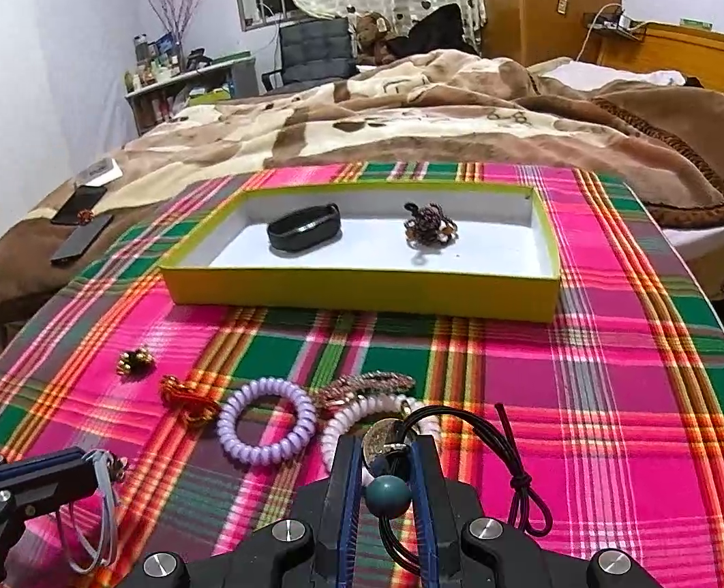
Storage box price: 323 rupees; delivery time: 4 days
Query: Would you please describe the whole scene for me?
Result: A surface covered with a bright plaid cloth holds a shallow yellow-green box and several hair ties and small accessories, with a gripper in the foreground holding a dark cord with a bead. Behind it is a bed with a brown and cream blanket, and a chair and a cluttered shelf stand at the back of the room.
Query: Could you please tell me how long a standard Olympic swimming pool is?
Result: A standard Olympic swimming pool is 50 metres long.
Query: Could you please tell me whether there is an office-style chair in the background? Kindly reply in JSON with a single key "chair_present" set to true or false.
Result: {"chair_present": true}
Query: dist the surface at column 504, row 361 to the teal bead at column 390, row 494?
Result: 0.14 m
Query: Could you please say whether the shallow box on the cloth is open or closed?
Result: It is open.
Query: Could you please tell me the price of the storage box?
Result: The storage box costs 323 rupees.
